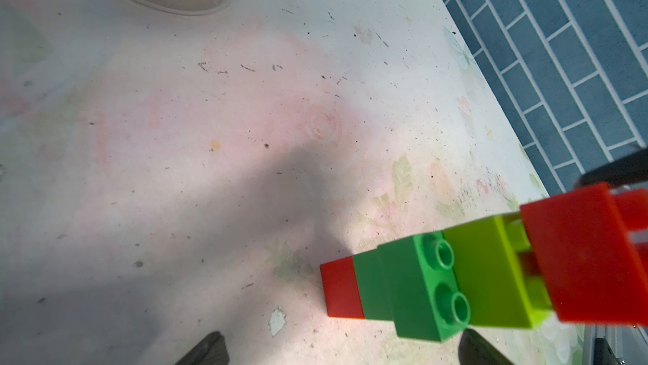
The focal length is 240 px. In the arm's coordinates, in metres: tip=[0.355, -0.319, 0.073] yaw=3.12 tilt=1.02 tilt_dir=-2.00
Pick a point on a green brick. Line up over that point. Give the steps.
Green brick: at (508, 298)
Going straight down, the gripper lands at: (285, 326)
Error right in the picture ≈ 0.033 m
Error up in the picture ≈ 0.011 m
Picture right, in the arm's axes = (cos(yaw), sin(yaw)) = (cos(3.12), sin(3.12)) = (-1.000, 0.022)
Picture up, in the arm's axes = (-sin(yaw), cos(yaw)) = (-0.022, -1.000)
Move = error right × picture right + error up × picture up = 0.033 × (-1.000, 0.022) + 0.011 × (-0.022, -1.000) = (-0.033, -0.010) m
Goal = tip + move = (0.355, -0.319) + (-0.033, -0.010) = (0.322, -0.329) m
Distance to move = √((-0.033)² + (-0.010)²) = 0.034 m
Lined up before the move (within 0.02 m)? 0.034 ≥ 0.02, so no
